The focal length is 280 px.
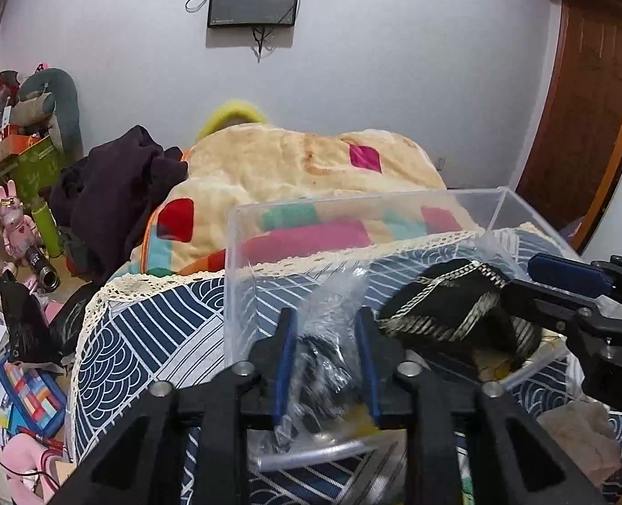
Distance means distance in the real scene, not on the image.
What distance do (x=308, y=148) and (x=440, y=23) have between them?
4.264ft

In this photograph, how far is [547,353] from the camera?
13.6 cm

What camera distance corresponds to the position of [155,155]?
501 millimetres

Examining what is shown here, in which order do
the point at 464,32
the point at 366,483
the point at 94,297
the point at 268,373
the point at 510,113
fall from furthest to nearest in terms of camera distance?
the point at 510,113 > the point at 464,32 > the point at 94,297 > the point at 366,483 > the point at 268,373

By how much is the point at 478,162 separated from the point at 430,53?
91.8cm

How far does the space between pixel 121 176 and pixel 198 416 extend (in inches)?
21.05

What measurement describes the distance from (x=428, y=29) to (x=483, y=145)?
94.7 centimetres

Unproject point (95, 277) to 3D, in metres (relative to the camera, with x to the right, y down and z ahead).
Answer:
(-0.470, 0.057, 0.470)

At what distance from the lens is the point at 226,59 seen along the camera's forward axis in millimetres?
1032

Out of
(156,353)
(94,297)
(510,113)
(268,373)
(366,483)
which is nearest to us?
(268,373)

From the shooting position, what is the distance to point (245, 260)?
0.192 meters

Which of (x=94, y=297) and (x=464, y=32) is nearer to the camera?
(x=94, y=297)

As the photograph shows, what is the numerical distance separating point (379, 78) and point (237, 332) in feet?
4.968

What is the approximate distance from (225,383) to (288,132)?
682 millimetres

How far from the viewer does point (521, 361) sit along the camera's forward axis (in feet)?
0.434

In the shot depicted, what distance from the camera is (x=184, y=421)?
0.210 feet

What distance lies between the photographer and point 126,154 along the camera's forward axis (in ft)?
1.521

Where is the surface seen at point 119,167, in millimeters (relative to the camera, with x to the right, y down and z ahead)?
(-389, -168, 444)

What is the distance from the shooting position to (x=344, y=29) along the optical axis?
1.026m

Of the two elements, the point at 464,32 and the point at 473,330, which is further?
the point at 464,32

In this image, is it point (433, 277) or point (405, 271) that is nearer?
point (433, 277)

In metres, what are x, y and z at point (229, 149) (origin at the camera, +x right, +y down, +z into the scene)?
(-0.195, -0.242, 0.606)

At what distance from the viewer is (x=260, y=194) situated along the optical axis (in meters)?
0.548
